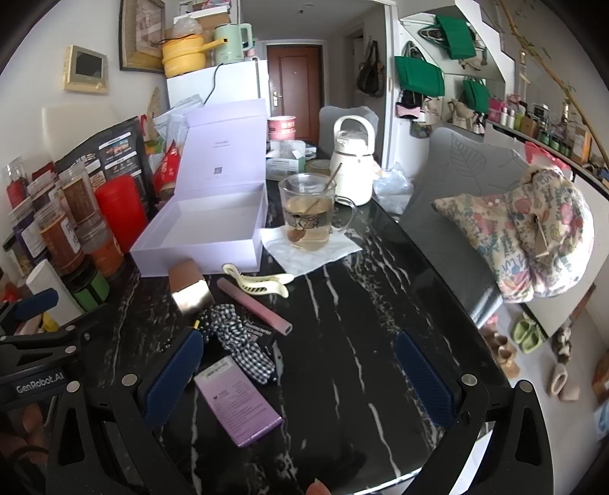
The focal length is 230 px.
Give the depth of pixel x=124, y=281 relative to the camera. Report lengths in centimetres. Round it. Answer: The depth is 35 cm.
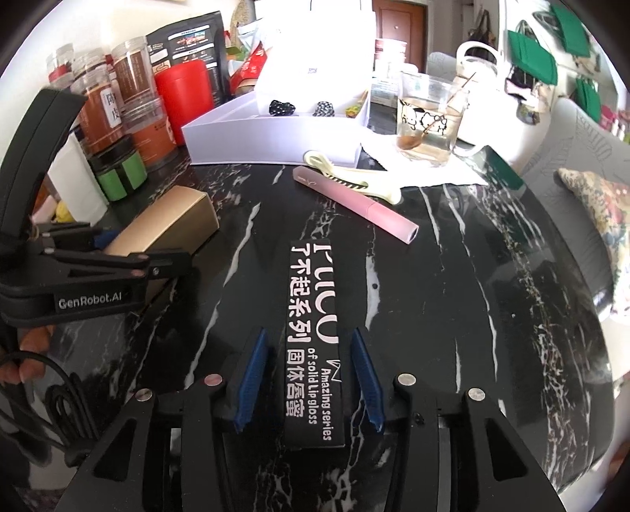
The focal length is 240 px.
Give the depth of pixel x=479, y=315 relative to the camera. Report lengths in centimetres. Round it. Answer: The depth is 13 cm.
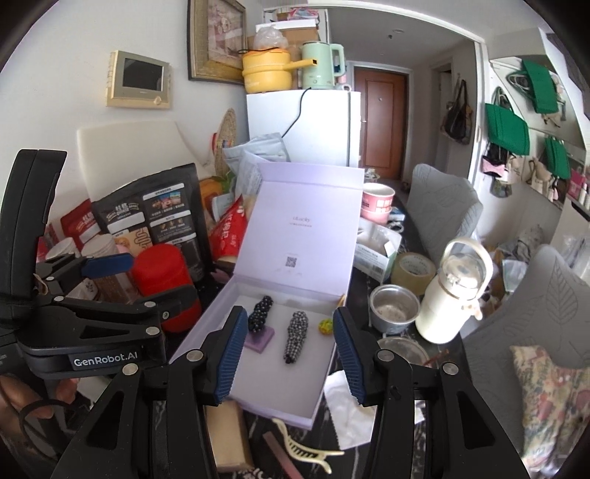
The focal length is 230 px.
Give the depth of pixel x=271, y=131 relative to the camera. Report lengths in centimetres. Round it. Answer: The depth is 92 cm.
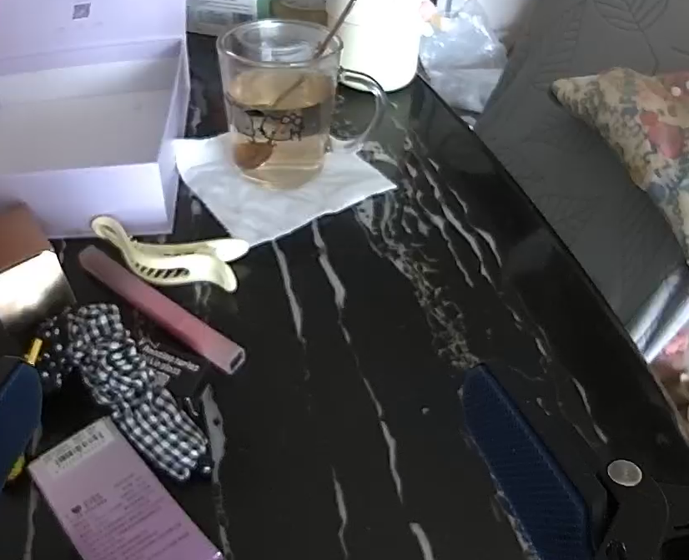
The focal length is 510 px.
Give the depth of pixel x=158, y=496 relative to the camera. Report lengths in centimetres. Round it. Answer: The depth is 21 cm.
